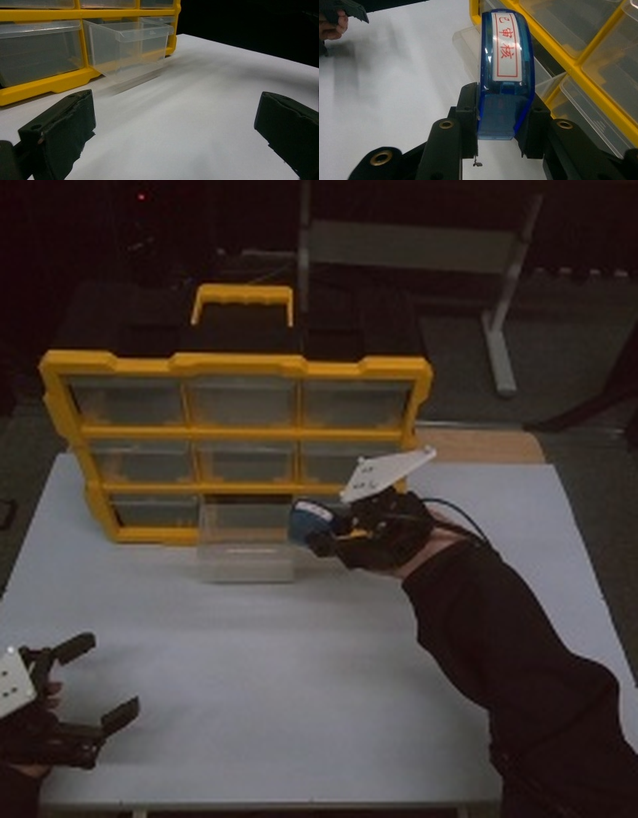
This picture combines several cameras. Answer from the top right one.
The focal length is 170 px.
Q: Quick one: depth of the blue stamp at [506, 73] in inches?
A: Around 2.8 inches.
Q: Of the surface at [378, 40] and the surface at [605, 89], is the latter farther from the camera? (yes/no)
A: no
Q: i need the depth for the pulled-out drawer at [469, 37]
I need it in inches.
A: It's roughly 8.9 inches from the lens.
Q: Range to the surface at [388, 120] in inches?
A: Depth: 10.6 inches.
